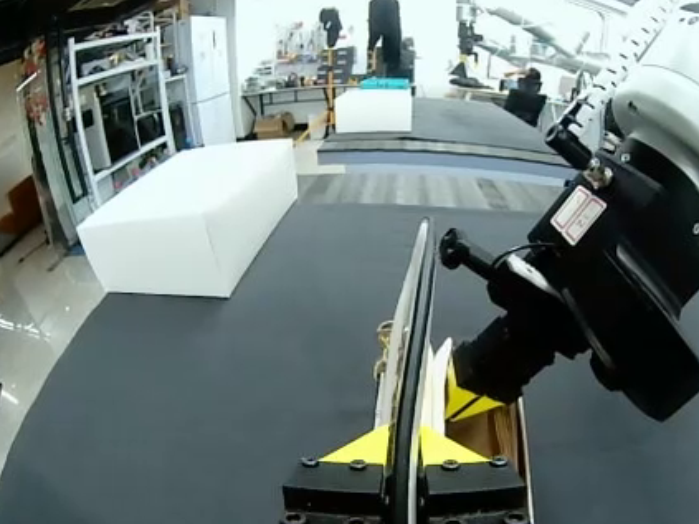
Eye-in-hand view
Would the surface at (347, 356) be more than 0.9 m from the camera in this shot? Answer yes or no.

No.

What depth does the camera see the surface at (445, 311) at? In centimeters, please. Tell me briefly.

The camera is separated from the surface at (445, 311) by 46.1 cm.

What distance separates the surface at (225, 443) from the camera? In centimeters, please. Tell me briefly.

From where the picture was taken, the surface at (225, 443) is about 31.2 cm away.

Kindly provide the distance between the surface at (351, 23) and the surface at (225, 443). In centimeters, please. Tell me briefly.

distance from the surface at (351, 23) to the surface at (225, 443) is roughly 522.1 cm

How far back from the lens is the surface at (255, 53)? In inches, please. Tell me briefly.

The z-distance from the camera to the surface at (255, 53) is 175.4 in.

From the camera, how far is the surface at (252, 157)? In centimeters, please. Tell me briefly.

The camera sees the surface at (252, 157) at a depth of 64.6 cm.

